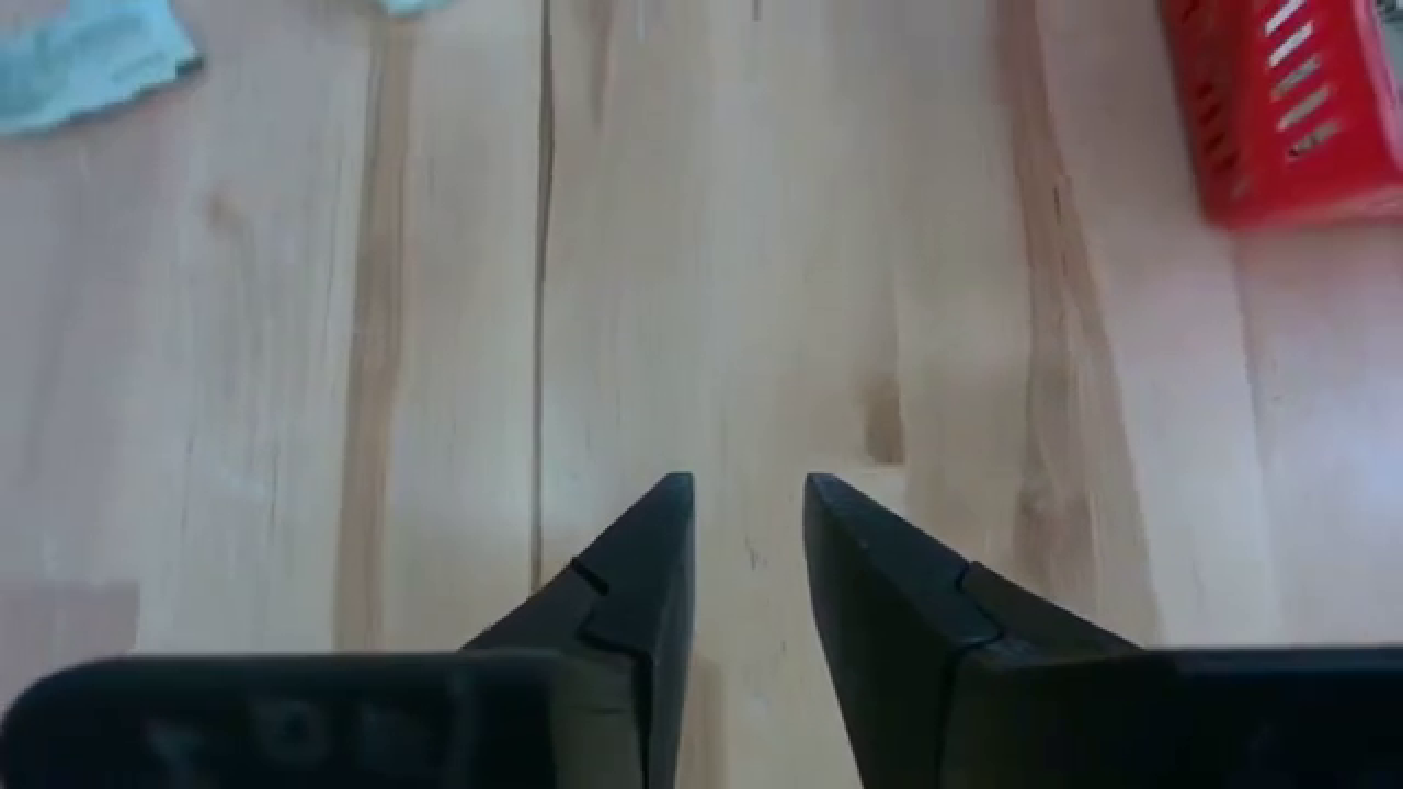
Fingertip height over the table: 0.056 m
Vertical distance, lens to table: 0.167 m
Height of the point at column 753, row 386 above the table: 0.000 m
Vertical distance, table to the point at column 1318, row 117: 0.041 m
